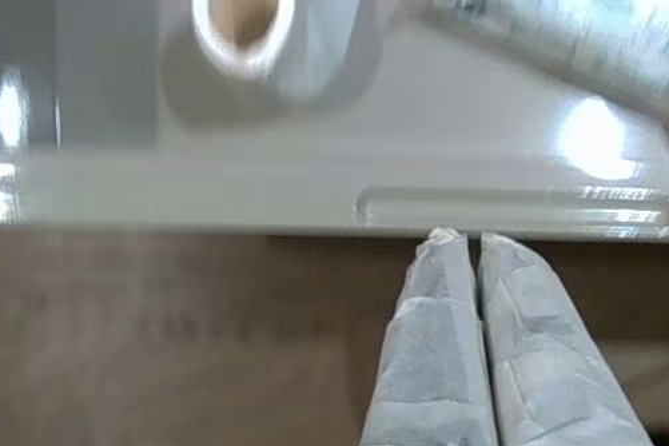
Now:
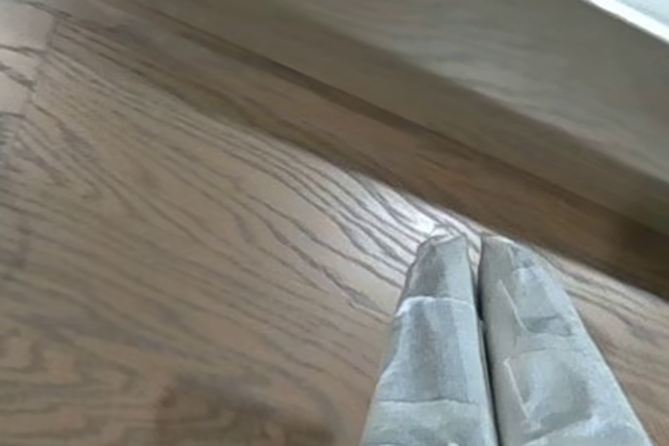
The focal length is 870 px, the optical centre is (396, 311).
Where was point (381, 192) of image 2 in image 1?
hidden
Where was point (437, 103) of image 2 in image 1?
hidden
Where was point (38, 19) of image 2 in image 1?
hidden
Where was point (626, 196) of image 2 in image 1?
hidden
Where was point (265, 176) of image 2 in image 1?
hidden
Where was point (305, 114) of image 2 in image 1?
hidden
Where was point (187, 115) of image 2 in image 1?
hidden
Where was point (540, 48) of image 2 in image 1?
out of view
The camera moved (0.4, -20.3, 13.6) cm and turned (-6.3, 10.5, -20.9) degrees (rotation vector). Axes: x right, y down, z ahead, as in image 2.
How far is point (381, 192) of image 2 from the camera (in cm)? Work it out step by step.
Match in image 1: hidden, so can't triangulate
Depth ≈ 76.9 cm
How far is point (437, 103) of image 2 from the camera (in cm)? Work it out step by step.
Match in image 1: hidden, so can't triangulate
Depth ≈ 76.1 cm
